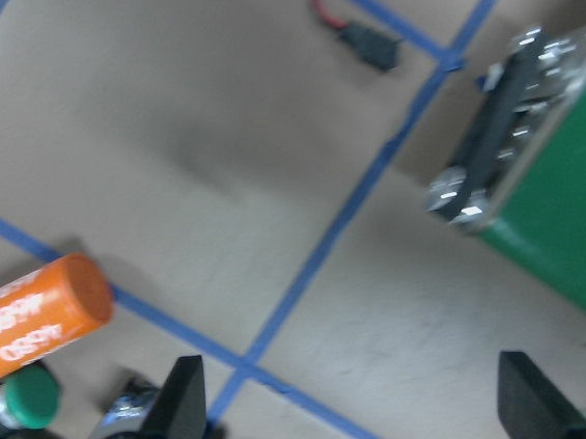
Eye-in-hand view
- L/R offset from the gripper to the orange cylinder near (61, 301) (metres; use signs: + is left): 0.146
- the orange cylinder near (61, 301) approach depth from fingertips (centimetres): 9.4
